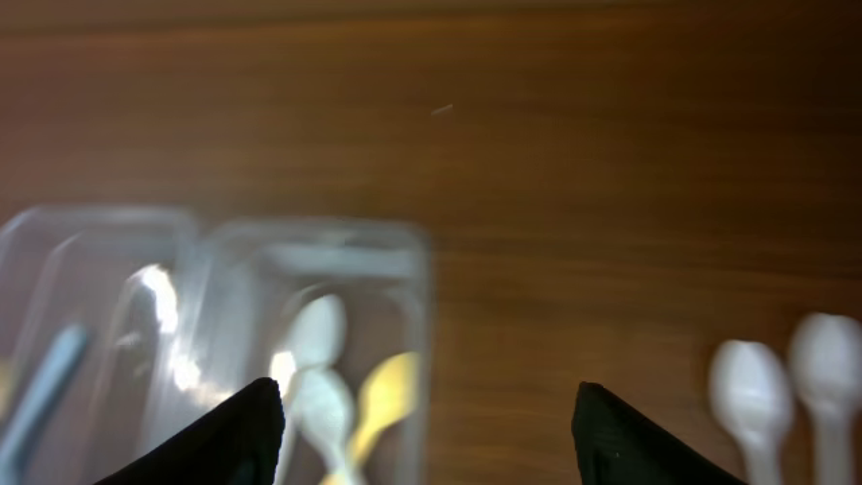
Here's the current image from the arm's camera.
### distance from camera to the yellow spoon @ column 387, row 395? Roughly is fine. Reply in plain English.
The range from the camera to the yellow spoon @ column 387, row 395 is 0.30 metres.

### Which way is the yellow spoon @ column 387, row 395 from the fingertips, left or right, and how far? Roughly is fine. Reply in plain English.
The left/right displacement of the yellow spoon @ column 387, row 395 relative to the tool tip is 0.03 metres left.

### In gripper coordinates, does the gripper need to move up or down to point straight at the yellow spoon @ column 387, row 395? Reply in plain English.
In the gripper frame, pointing straight at the yellow spoon @ column 387, row 395 requires the gripper to move down.

